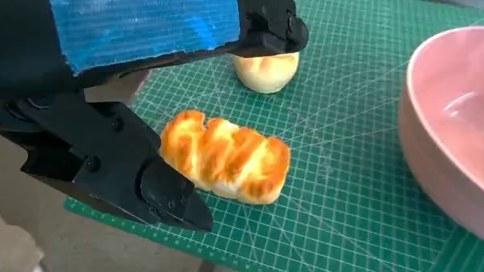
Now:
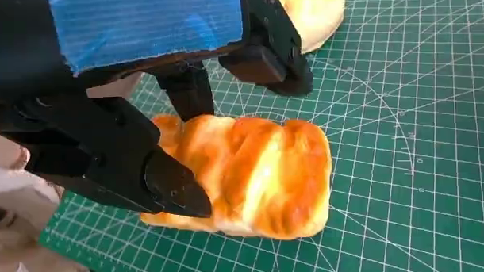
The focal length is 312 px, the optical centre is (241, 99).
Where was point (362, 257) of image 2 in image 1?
[296, 221]
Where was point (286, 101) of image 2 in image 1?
[255, 125]
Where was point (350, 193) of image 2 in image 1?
[292, 186]
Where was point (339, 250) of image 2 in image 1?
[284, 218]
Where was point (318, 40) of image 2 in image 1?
[278, 86]
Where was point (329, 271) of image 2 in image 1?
[278, 229]
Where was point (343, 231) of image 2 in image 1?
[287, 207]
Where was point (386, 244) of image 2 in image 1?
[309, 215]
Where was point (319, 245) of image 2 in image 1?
[273, 215]
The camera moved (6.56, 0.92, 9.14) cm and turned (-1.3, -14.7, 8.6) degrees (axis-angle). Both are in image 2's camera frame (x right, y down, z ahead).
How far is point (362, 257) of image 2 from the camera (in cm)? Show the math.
Same point in image 1: (296, 221)
Lens distortion: small
With the camera's turn undone = (296, 221) rotated by (1.3, 14.7, -8.6) degrees = (403, 207)
Disparity in y = 207 - 257 = -50 px
Pixels from centre = 207 - 99 = 108 px
Depth = (focal length * move down - pixels from centre * move ahead) / disparity = (312 * 0.92 - 108 * 9.14) / (-50) = (287.04 - 987.12) / (-50) = -700.08 / (-50) = 14.0 cm
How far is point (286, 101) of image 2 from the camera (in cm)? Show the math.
Same point in image 1: (255, 125)
Lens distortion: small
With the camera's turn undone = (255, 125) rotated by (1.3, 14.7, -8.6) degrees = (341, 110)
Disparity in x = 341 - 286 = 55 px
Pixels from centre = 341 - 241 = 100 px
Depth = (focal length * move right - pixels from centre * move ahead) / disparity = (312 * 6.56 - 100 * 9.14) / 55 = (2046.72 - 914) / 55 = 1132.72 / 55 = 20.6 cm
